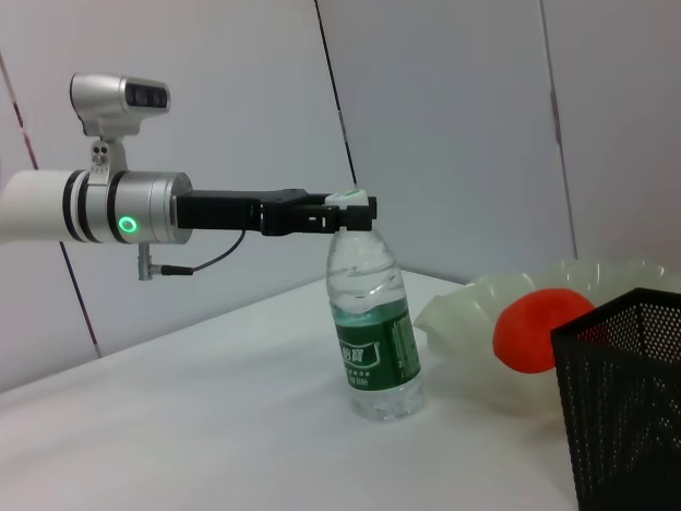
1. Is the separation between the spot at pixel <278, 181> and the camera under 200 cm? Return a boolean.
True
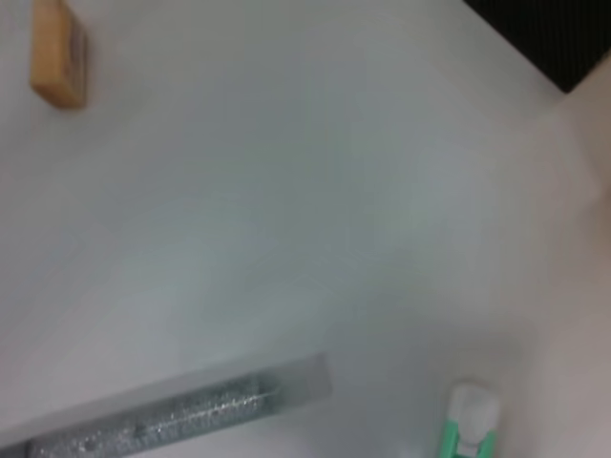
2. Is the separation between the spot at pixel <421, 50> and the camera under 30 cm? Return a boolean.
True
